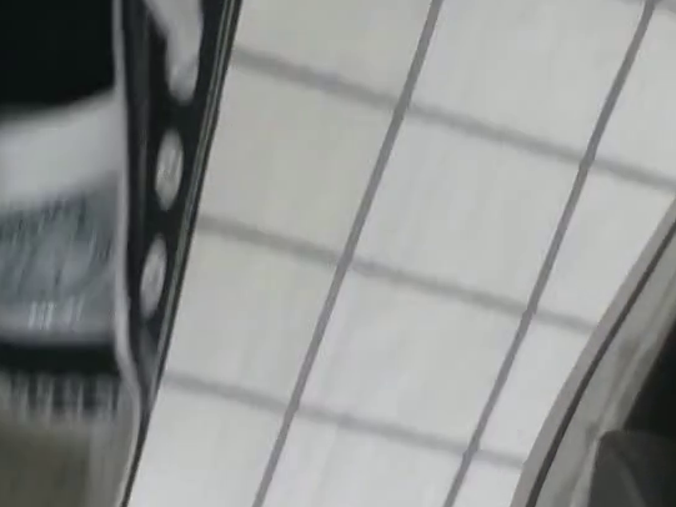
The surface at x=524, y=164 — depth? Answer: About 264 mm
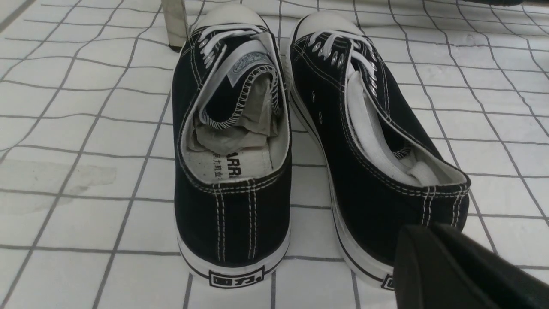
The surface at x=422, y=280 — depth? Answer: About 92 mm
